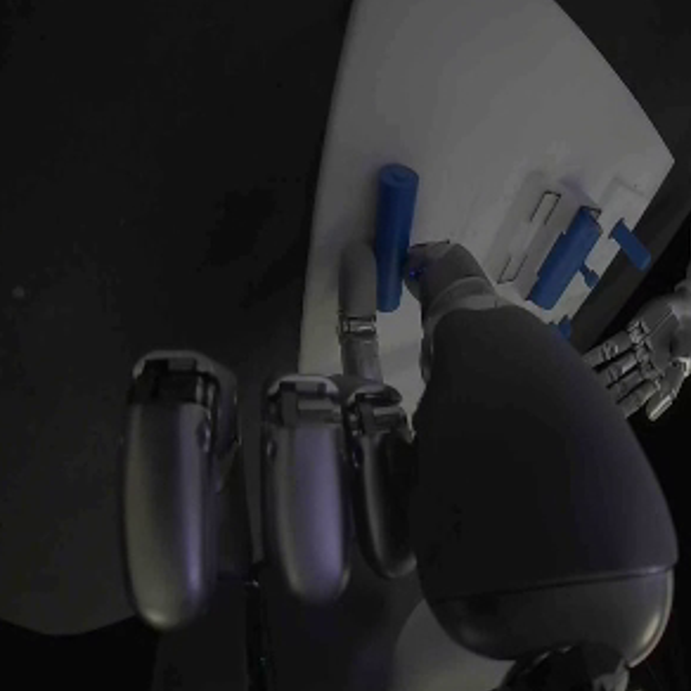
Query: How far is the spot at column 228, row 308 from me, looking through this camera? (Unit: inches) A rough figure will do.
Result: roughly 5 in
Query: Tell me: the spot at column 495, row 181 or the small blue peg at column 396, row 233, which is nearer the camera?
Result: the small blue peg at column 396, row 233
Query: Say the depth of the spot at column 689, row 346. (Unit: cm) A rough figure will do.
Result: roughly 22 cm
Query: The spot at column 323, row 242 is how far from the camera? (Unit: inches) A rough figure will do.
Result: roughly 5 in
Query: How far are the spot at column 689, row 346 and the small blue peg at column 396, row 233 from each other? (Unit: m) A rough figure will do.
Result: roughly 0.38 m
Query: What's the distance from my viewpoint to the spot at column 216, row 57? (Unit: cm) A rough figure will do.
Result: roughly 7 cm
